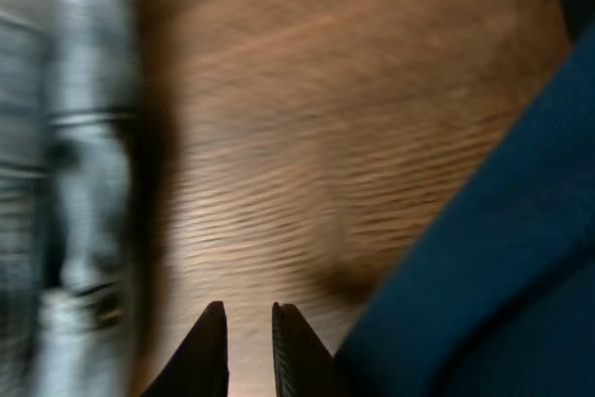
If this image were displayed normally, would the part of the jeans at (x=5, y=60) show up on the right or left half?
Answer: left
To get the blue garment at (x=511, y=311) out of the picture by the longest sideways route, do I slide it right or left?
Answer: left
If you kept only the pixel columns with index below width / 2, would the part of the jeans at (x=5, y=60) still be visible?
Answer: yes
